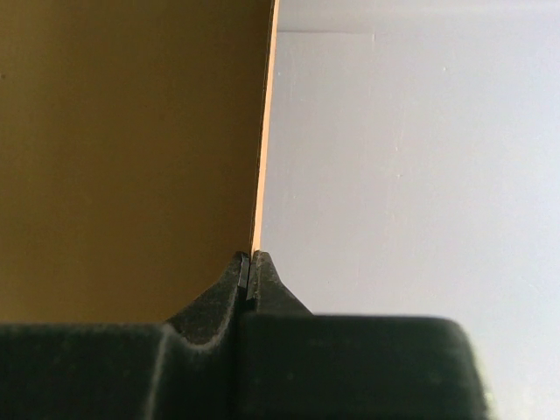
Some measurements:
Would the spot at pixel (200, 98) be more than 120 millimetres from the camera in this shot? yep
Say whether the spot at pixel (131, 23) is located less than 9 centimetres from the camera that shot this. nope
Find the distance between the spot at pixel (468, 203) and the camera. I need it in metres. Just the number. 0.571
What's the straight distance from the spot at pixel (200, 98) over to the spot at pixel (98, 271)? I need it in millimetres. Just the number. 103
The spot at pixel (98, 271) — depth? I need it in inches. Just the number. 7.5
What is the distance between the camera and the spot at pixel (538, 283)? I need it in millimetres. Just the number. 568
